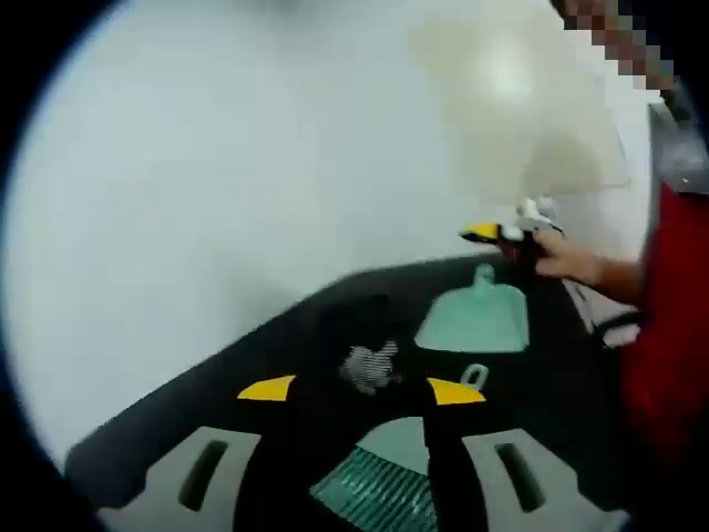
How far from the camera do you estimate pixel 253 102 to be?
59.2 centimetres

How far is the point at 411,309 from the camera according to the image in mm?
429

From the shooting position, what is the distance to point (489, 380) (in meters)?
0.195

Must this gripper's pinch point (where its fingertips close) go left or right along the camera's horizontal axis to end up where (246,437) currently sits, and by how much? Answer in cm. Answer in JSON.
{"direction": "left", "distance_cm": 3.3}

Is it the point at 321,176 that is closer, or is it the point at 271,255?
the point at 271,255

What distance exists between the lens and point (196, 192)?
46.7cm

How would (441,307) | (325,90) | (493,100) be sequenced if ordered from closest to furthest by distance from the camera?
(441,307) < (493,100) < (325,90)

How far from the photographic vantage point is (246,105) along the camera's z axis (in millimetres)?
572

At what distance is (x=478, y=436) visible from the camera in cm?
5.3

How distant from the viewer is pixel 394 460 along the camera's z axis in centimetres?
13.8

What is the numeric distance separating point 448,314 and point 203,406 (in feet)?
1.407

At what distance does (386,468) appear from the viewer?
0.436 ft

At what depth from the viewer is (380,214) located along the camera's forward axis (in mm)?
817

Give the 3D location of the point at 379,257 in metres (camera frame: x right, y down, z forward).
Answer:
(0.064, -0.055, 0.875)

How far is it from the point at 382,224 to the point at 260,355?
0.599 m

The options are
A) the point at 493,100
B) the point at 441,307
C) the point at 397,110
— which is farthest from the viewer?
the point at 397,110

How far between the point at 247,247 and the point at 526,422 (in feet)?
2.255

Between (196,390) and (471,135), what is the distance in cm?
92.9

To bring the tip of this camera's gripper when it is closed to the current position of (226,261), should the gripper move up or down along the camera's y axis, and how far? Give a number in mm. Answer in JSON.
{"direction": "up", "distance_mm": 80}

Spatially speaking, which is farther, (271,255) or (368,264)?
(368,264)

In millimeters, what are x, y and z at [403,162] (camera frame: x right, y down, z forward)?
(138, -365, 710)

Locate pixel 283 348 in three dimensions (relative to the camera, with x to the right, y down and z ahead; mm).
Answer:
(-153, 147, 419)

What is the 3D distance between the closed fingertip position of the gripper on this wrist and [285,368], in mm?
268

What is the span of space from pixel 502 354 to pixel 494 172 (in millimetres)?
572

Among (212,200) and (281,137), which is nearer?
(212,200)

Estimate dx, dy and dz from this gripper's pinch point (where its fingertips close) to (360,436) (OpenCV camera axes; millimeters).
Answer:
(1, 101, 54)

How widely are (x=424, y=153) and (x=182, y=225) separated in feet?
2.387
